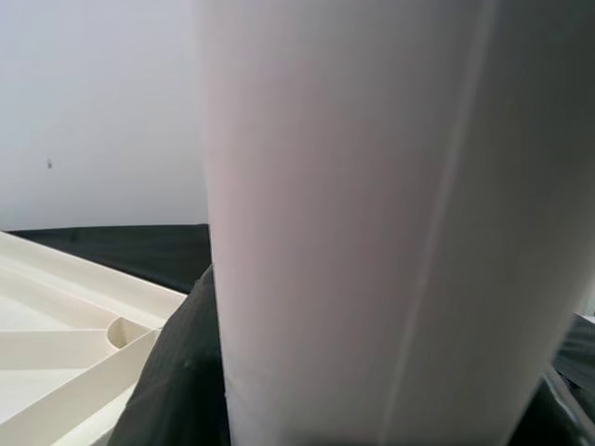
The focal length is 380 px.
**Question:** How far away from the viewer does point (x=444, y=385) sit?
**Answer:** 5.6 cm

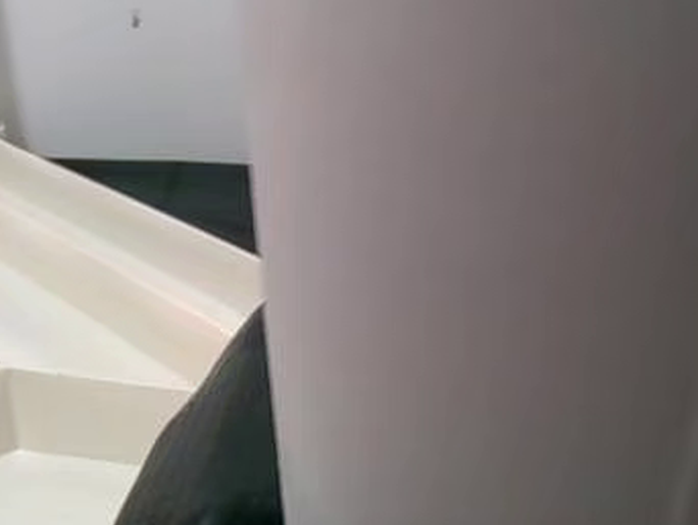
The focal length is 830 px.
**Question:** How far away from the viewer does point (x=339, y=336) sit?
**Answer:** 6.1 cm

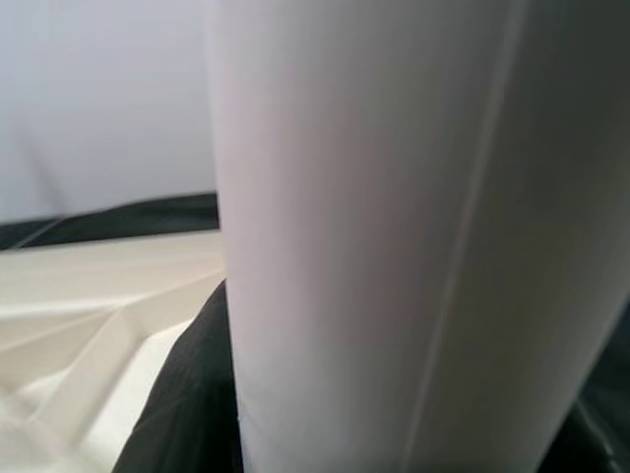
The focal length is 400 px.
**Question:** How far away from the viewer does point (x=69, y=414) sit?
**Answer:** 25.6 cm

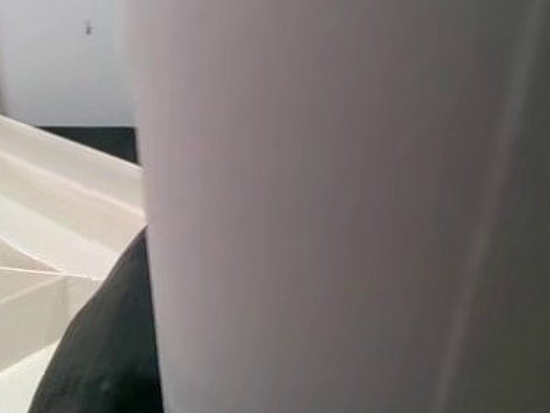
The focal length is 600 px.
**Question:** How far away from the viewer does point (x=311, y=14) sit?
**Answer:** 4.6 cm

